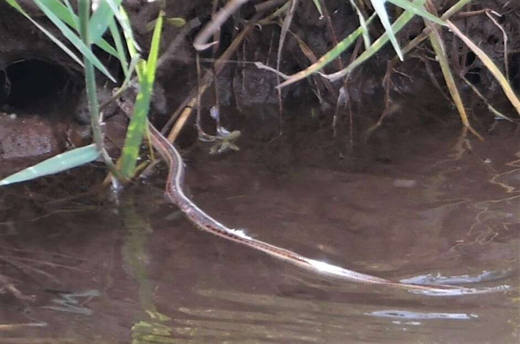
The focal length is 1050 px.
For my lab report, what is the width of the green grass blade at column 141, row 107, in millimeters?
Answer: Maybe 19 millimeters.
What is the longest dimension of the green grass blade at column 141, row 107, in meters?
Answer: Around 0.210 meters, longest side.
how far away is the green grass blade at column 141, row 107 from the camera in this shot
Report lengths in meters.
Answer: 1.298 meters or so.
